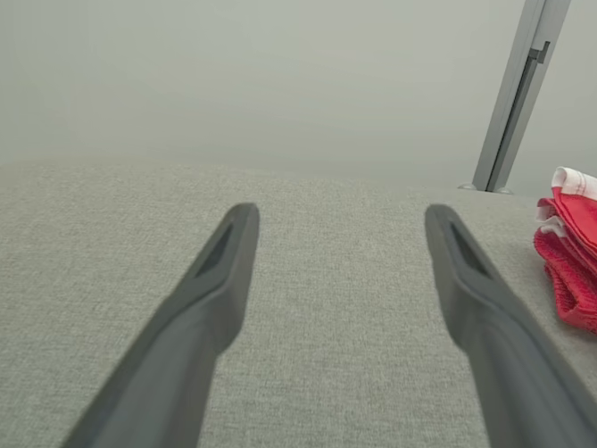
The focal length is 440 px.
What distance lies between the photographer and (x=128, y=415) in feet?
0.211

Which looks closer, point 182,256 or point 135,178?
point 182,256

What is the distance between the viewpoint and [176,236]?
351 mm

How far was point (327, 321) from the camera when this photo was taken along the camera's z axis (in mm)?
277

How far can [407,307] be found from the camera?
28.9cm

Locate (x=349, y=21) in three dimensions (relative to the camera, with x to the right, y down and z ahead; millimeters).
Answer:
(77, -312, 647)

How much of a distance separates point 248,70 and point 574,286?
0.590 meters

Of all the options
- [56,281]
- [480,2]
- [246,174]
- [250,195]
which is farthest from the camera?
[480,2]

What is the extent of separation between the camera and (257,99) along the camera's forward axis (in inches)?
28.93

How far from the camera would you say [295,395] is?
0.234m

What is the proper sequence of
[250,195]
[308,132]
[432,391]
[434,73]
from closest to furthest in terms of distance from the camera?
[432,391], [250,195], [434,73], [308,132]

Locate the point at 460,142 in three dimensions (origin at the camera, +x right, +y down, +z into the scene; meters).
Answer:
(0.279, -0.142, 0.725)

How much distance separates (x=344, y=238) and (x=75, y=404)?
0.676ft

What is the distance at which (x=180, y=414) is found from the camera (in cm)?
6.9

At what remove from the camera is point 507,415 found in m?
0.061

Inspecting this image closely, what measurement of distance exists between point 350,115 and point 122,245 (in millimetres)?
485

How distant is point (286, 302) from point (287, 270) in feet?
0.112

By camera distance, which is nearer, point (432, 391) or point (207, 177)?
point (432, 391)

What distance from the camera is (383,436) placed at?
0.713 ft

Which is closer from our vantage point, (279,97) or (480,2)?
(480,2)

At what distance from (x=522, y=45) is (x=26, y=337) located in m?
0.709

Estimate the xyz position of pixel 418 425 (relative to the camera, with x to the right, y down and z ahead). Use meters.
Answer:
(0.060, 0.101, 0.222)

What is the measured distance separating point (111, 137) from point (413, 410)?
0.742 meters
